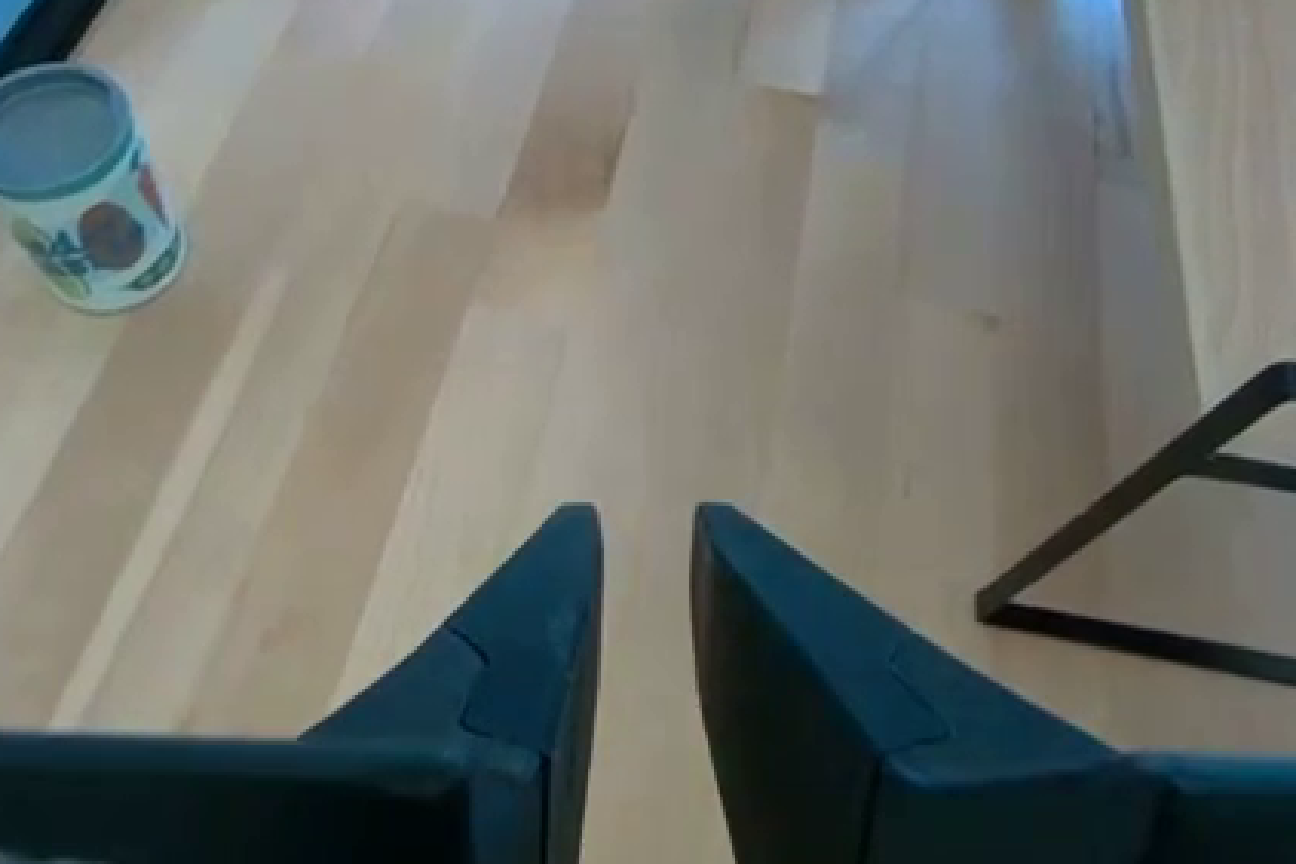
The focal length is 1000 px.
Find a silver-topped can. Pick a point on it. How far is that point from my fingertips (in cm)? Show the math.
Where the fingertips would meet: pixel (643, 549), depth ~ 11.0 cm
Silver-topped can: pixel (78, 188), depth ~ 37.4 cm
Forward = object depth - fingertip depth = 37.4 - 11.0 = 26.4 cm
Right of the fingertips ~ -18.9 cm
Down from the fingertips ~ -9.0 cm
Total distance = sqrt(forward**2 + right**2 + down**2) = sqrt(26.4**2 + (-18.9)**2 + (-9.0)**2) = 33.7 cm
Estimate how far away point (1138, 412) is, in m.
0.43
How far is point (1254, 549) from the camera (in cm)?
40.3
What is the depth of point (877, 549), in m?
0.40
